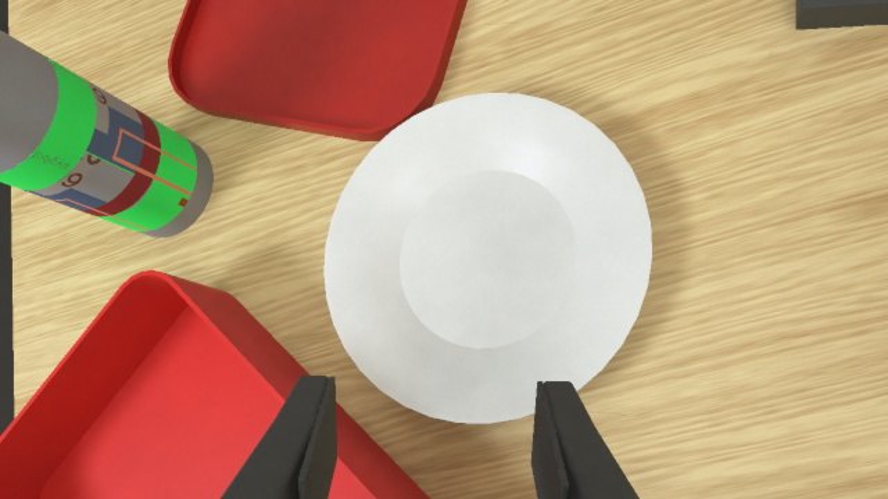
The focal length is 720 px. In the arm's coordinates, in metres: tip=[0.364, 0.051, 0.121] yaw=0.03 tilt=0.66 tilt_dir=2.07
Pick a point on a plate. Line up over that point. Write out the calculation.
Plate: pixel (487, 257)
Spot straight below the gripper: (553, 427)
Offset right in the picture ≈ -0.030 m
Offset up in the picture ≈ 0.079 m
Picture right, in the arm's axes = (cos(yaw), sin(yaw)) = (cos(0.03), sin(0.03)) = (1.000, 0.030)
Picture up, in the arm's axes = (-sin(yaw), cos(yaw)) = (-0.030, 1.000)
Move = offset right × picture right + offset up × picture up = -0.030 × (1.000, 0.030) + 0.079 × (-0.030, 1.000) = (-0.032, 0.078) m
Target = tip + move = (0.364, 0.051) + (-0.032, 0.078) = (0.332, 0.129) m
Distance to move = √((-0.032)² + 0.078²) = 0.084 m
Lined up before moving (within 0.02 m)? 0.084 ≥ 0.02, so no
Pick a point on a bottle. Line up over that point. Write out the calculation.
Bottle: pixel (95, 149)
Spot straight below the gripper: (553, 427)
Offset right in the picture ≈ -0.197 m
Offset up in the picture ≈ 0.122 m
Picture right, in the arm's axes = (cos(yaw), sin(yaw)) = (cos(0.03), sin(0.03)) = (1.000, 0.030)
Picture up, in the arm's axes = (-sin(yaw), cos(yaw)) = (-0.030, 1.000)
Move = offset right × picture right + offset up × picture up = -0.197 × (1.000, 0.030) + 0.122 × (-0.030, 1.000) = (-0.201, 0.116) m
Target = tip + move = (0.364, 0.051) + (-0.201, 0.116) = (0.163, 0.167) m
Distance to move = √((-0.201)² + 0.116²) = 0.232 m
Lined up before moving (within 0.02 m)? 0.232 ≥ 0.02, so no
